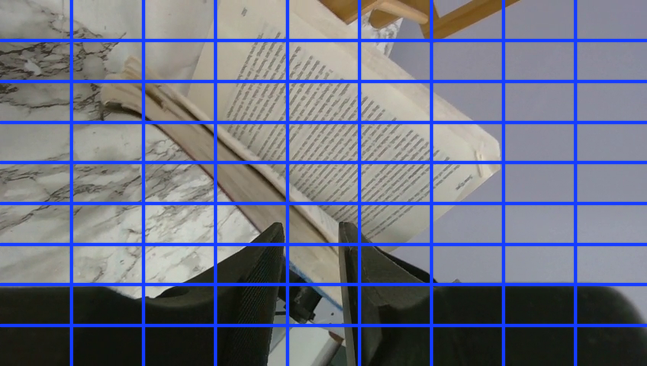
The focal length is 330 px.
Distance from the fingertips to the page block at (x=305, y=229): 0.5 inches.
